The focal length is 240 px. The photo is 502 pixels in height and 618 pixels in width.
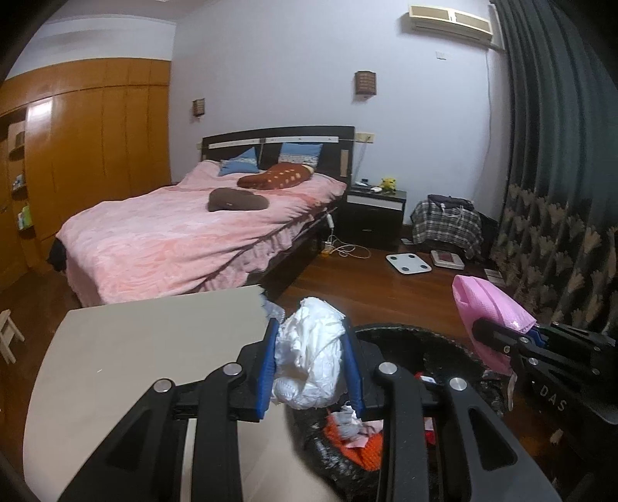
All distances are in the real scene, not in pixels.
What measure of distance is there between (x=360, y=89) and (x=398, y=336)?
6.873 feet

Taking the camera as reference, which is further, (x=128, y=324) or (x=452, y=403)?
(x=128, y=324)

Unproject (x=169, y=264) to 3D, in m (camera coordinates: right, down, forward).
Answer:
(-0.462, 0.004, 0.687)

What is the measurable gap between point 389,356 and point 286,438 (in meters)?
0.260

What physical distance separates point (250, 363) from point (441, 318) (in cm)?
133.2

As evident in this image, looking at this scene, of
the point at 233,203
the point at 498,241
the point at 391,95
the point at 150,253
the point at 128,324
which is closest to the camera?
the point at 128,324

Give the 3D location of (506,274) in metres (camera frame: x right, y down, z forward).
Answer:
(1.502, 0.089, 1.336)

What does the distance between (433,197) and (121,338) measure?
6.982 ft

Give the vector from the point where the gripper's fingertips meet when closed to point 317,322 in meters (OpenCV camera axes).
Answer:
(0.004, -0.008, -0.027)

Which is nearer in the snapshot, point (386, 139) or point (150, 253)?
point (150, 253)

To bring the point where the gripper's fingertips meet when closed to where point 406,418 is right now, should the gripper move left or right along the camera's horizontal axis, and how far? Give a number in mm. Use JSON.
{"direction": "right", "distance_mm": 28}

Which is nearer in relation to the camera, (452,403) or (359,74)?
(452,403)

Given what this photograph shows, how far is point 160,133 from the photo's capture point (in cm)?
256.6

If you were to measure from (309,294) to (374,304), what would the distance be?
37.5 cm

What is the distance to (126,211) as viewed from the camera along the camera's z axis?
3.942 ft

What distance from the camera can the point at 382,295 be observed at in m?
1.352

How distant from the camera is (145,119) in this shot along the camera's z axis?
88.56 inches

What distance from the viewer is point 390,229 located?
1794 mm

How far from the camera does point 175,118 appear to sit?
2558mm

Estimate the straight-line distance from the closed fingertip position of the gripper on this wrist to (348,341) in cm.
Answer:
3.9

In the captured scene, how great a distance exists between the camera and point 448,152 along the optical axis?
1.643m

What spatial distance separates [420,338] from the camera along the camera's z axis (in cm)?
40.7

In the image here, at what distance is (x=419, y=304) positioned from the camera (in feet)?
4.163

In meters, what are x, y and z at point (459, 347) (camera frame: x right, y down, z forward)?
(0.280, 0.157, 0.356)

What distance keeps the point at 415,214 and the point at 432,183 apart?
0.358 meters

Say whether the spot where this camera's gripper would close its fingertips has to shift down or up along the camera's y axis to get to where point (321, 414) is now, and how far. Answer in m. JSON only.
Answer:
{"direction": "down", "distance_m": 0.154}

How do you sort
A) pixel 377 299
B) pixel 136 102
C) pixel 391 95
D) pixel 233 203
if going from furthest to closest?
pixel 136 102
pixel 391 95
pixel 377 299
pixel 233 203
